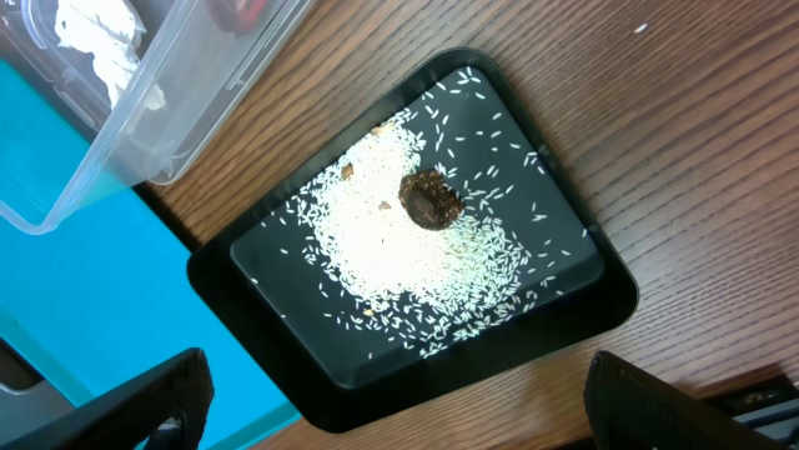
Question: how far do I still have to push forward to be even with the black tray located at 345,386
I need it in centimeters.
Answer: 19.6 cm

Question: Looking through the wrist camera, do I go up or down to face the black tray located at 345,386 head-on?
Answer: down

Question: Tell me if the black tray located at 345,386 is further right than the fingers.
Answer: nope

